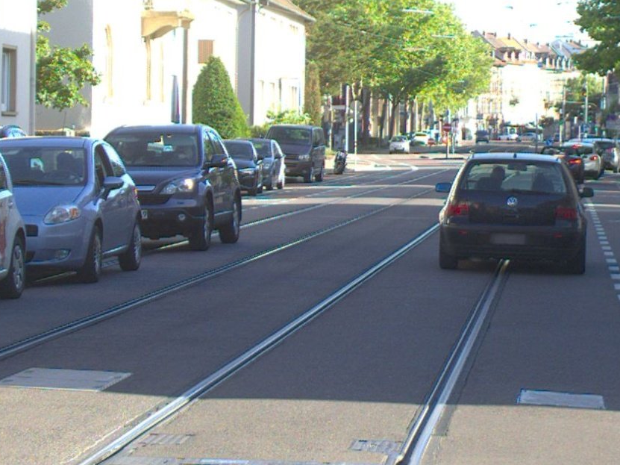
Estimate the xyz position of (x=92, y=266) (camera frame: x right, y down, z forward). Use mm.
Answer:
(-2153, 333, 25265)

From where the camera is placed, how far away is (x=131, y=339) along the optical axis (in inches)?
733

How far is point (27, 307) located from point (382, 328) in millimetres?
3115

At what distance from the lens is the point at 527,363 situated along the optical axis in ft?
58.0

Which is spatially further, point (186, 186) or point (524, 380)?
point (186, 186)

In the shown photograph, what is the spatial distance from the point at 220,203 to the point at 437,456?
2014 cm

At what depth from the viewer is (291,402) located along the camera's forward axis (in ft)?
48.7

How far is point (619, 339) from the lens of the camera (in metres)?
20.1

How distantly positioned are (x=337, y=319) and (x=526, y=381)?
511 cm

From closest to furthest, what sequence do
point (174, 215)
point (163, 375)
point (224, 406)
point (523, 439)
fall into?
point (523, 439)
point (224, 406)
point (163, 375)
point (174, 215)

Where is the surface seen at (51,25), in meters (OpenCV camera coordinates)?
(-5.81, -4.63, 57.17)

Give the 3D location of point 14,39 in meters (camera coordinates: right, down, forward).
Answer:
(-6.20, -4.03, 53.58)

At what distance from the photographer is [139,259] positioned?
97.7 feet

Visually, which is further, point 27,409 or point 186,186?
point 186,186

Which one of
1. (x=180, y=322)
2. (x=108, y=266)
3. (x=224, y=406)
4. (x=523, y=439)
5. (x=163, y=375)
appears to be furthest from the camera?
(x=108, y=266)

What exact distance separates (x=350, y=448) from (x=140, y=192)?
14.1 m

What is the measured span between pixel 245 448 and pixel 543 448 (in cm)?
151

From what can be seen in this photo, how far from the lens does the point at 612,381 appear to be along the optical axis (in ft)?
54.6

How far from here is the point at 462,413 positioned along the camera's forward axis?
564 inches

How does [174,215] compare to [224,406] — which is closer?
[224,406]

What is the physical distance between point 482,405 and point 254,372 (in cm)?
232

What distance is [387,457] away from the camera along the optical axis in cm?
1247

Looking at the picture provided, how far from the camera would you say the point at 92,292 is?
23.9m
